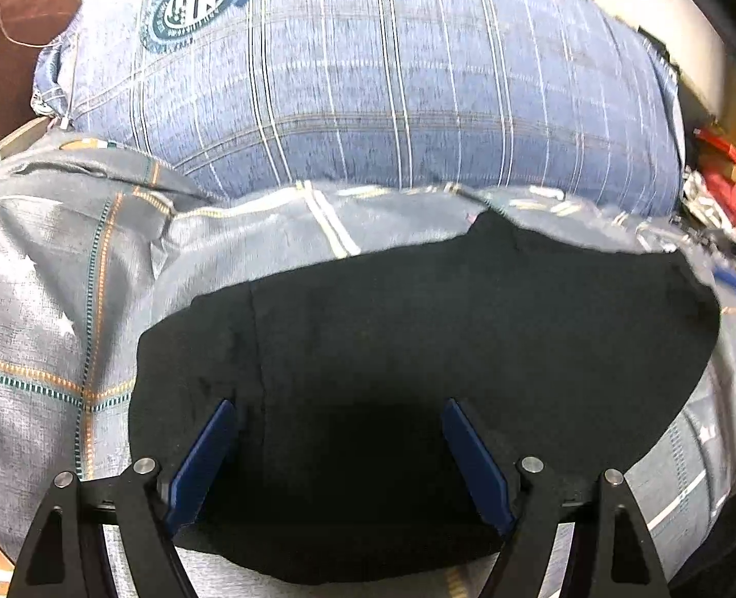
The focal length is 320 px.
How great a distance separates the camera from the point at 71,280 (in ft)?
0.525

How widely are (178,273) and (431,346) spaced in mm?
213

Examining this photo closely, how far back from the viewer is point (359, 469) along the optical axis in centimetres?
11.8

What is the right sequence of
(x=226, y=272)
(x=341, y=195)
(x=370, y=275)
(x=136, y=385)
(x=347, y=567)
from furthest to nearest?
(x=341, y=195) > (x=226, y=272) > (x=370, y=275) > (x=136, y=385) > (x=347, y=567)

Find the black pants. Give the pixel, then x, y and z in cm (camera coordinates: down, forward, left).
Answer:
[431, 348], at (2.5, 15.9, -3.3)

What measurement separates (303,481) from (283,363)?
60 mm

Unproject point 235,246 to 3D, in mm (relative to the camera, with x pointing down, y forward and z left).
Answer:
(-48, 266, 119)

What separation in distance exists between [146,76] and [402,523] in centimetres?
46.7

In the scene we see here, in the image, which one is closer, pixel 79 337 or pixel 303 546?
pixel 303 546

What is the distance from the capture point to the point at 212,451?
0.283 ft

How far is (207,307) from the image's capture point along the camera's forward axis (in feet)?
0.549

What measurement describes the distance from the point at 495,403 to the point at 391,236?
0.175 metres

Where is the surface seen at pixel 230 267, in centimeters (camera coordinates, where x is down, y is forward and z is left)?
(-2.7, 24.3, 11.3)

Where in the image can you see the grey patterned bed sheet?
(46, 297)

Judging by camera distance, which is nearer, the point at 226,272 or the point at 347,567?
the point at 347,567

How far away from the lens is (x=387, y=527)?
0.338 ft

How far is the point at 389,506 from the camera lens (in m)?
0.108

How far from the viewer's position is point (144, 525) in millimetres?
43

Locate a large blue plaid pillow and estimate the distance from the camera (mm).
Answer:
[379,91], 311 mm

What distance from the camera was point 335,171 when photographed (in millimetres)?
356
